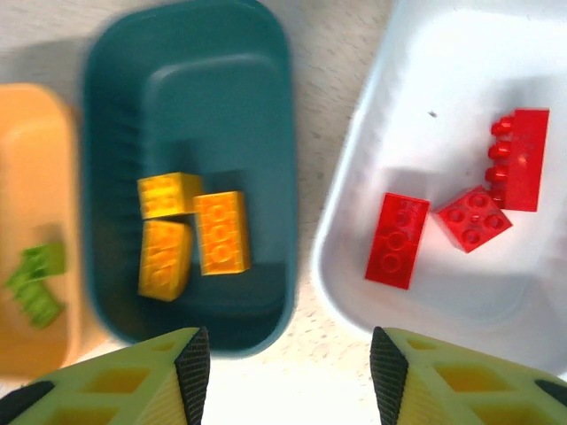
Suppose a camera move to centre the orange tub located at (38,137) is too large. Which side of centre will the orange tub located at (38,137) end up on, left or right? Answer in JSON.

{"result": "right"}

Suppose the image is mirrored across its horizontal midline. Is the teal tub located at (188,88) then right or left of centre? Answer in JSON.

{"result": "left"}

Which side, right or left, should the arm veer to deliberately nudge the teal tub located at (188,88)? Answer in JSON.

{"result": "left"}

